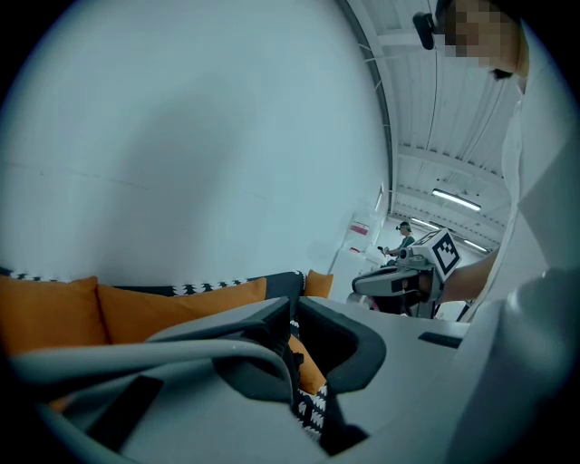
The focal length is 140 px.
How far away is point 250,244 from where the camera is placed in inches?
21.62

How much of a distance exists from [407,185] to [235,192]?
4.262 m

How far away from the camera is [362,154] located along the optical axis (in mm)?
1125

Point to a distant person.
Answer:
(406, 241)

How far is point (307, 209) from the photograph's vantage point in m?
0.764

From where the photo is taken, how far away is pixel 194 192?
333 mm

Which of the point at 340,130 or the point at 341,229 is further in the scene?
the point at 341,229

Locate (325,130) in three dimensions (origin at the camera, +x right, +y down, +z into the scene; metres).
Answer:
(0.188, -0.556, 0.645)

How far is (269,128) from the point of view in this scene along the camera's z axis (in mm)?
422

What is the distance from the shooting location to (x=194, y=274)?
15.79 inches

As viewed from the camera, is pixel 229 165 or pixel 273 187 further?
pixel 273 187

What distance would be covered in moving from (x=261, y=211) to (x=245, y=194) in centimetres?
10.3

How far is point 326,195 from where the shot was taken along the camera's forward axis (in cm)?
87.0

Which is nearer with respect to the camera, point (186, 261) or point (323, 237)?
point (186, 261)

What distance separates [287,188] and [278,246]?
28.4 cm

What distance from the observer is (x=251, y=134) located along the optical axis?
38.8 cm

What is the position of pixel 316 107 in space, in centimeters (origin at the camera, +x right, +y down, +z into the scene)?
(12.4, -61.6, 53.4)

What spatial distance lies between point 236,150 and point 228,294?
1.471 ft
